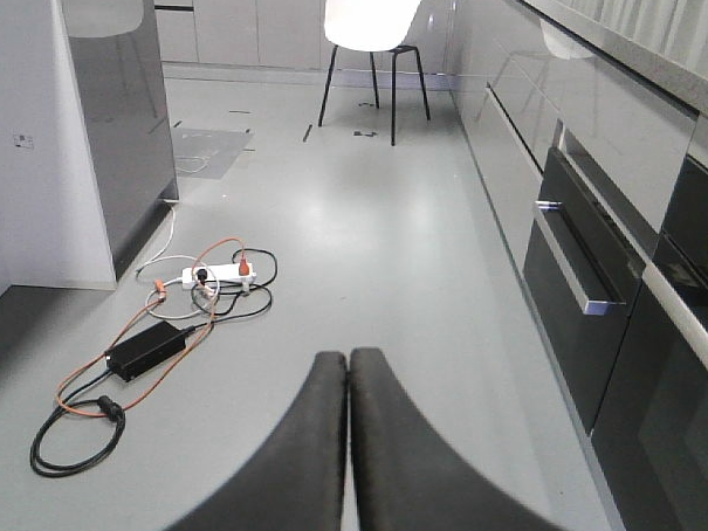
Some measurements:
> How far from the camera would you say the fridge located at [121, 117] is (feet)?
5.6
> How far does the power strip located at [219, 273] sit from the fridge located at [121, 117] (feet)?
1.8
> Can you tell how far the white chair located at [379, 16] is from the camera (feet)?
9.1
> The point at [288, 201]: more than 5 feet from the lens or not? Return a boolean.
true
